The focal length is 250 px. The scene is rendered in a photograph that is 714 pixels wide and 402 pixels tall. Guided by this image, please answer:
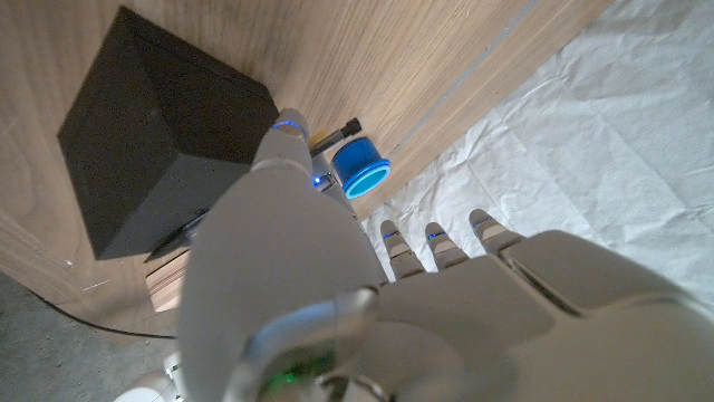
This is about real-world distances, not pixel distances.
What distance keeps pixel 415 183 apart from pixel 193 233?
664mm

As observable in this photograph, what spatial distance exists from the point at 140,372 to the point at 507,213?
1041mm

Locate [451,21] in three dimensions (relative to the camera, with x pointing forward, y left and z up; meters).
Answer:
(0.238, -0.090, 0.170)

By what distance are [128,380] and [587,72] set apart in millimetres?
1236

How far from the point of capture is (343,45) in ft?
0.639

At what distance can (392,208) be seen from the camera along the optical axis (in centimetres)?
82.6

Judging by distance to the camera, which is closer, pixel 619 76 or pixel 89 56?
pixel 89 56

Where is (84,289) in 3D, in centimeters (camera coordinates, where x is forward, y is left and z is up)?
(30.2, 33.5, -8.6)

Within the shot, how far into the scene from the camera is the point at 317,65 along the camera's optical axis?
0.650ft

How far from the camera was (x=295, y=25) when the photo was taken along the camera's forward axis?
16.1 centimetres

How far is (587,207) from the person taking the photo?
1.583ft

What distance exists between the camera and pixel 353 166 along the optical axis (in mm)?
328

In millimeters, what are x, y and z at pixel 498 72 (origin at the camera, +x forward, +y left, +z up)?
(403, -229, 212)

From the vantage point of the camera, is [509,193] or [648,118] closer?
[648,118]

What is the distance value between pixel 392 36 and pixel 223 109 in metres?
0.158

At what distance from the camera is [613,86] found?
42.4 centimetres

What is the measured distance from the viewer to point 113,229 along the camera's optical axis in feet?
0.394

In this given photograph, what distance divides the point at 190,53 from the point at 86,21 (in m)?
0.039

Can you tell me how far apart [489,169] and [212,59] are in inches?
23.64

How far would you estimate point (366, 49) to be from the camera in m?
0.211

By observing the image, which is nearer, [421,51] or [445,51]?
[421,51]

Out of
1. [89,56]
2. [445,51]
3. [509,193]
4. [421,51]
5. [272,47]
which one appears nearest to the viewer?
[89,56]

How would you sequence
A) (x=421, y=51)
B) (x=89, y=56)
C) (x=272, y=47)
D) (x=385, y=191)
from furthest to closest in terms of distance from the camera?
(x=385, y=191)
(x=421, y=51)
(x=272, y=47)
(x=89, y=56)
